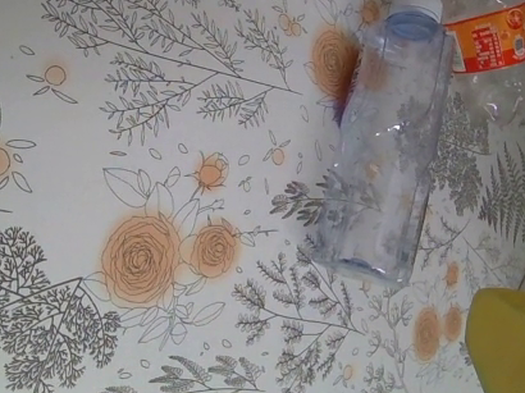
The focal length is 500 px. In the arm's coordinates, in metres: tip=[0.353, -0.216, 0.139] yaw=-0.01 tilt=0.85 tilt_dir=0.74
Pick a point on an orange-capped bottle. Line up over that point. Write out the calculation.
Orange-capped bottle: at (480, 14)
Where the gripper would land: (8, 246)
Error right in the picture ≈ 0.320 m
Error up in the picture ≈ 0.140 m
Picture right, in the arm's axes = (cos(yaw), sin(yaw)) = (cos(-0.01), sin(-0.01)) = (1.000, -0.010)
Picture up, in the arm's axes = (-sin(yaw), cos(yaw)) = (0.010, 1.000)
Move = error right · picture right + error up · picture up = 0.320 · (1.000, -0.010) + 0.140 · (0.010, 1.000) = (0.321, 0.137) m
Goal = tip + move = (0.353, -0.216) + (0.321, 0.137) = (0.674, -0.079) m
Distance to move = √(0.321² + 0.137²) = 0.349 m
Lined up to begin with (within 0.02 m)? 0.349 ≥ 0.02, so no
